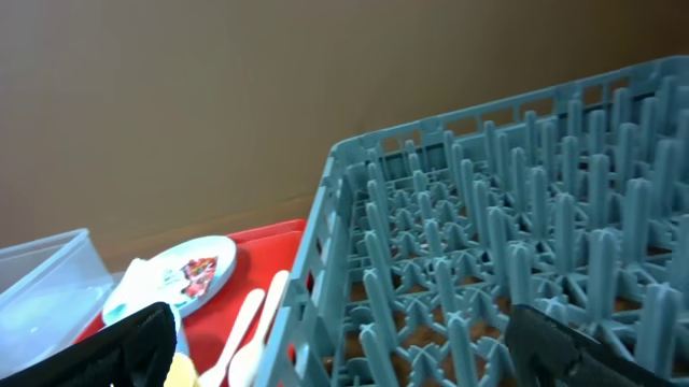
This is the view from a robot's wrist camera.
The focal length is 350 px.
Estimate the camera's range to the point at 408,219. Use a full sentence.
The estimated depth of the point at 408,219 from the camera is 43.7 centimeters.
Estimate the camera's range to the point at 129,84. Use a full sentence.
The estimated depth of the point at 129,84 from the camera is 58.1 centimeters.
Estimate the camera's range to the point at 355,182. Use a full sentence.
The estimated depth of the point at 355,182 from the camera is 55.3 centimeters.
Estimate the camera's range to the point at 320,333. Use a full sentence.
The estimated depth of the point at 320,333 from the camera is 28.2 centimeters.
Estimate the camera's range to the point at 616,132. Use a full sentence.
The estimated depth of the point at 616,132 from the camera is 44.4 centimeters.
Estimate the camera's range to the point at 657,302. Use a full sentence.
The estimated depth of the point at 657,302 from the camera is 22.1 centimeters.
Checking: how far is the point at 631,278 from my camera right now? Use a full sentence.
The point at 631,278 has a depth from the camera of 27.6 centimeters.
